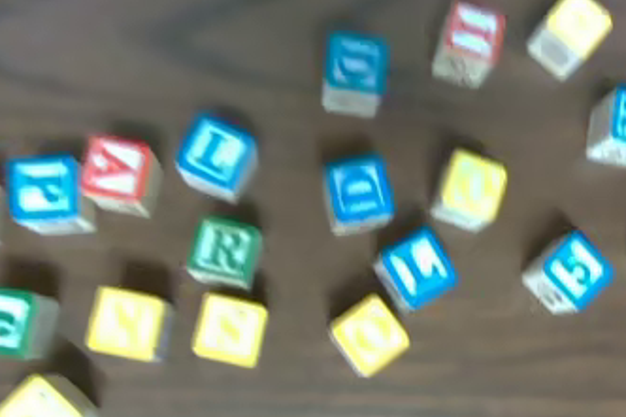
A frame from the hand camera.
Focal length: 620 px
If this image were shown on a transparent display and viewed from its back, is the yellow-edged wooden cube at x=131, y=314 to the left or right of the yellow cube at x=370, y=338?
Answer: right
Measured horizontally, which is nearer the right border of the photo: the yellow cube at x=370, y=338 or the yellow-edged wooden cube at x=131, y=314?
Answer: the yellow cube
